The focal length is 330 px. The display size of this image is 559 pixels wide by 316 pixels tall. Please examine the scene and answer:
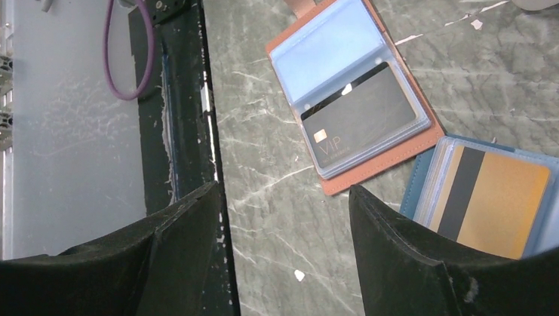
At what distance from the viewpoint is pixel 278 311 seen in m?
0.30

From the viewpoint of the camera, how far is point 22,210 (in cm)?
59.2

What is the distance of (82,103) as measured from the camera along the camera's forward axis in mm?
509

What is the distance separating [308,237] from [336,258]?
31mm

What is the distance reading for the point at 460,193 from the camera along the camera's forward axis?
0.21 metres

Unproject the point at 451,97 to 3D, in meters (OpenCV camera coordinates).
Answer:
(0.127, -0.044, 0.233)

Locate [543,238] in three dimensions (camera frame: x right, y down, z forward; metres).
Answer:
(0.159, 0.049, 0.189)

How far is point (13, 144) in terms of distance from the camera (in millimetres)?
636

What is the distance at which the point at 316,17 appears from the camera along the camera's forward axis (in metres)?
0.29

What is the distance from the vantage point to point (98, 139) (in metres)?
0.48

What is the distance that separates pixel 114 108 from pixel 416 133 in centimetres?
40.0

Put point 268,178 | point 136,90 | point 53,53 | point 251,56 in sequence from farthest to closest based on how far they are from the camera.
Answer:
point 53,53 → point 136,90 → point 251,56 → point 268,178

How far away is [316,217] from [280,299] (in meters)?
0.08

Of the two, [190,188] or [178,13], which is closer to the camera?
[190,188]

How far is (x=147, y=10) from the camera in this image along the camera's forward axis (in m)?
0.42

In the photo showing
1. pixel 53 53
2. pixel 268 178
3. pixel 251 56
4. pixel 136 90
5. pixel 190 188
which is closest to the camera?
pixel 268 178

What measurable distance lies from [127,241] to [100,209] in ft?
1.41

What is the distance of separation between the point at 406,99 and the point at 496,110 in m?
0.06

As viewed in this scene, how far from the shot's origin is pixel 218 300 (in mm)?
337

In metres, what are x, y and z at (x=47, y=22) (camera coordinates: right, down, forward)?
(-0.416, -0.245, 0.598)

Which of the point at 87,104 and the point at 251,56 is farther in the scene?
the point at 87,104

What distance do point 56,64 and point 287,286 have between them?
21.48 inches
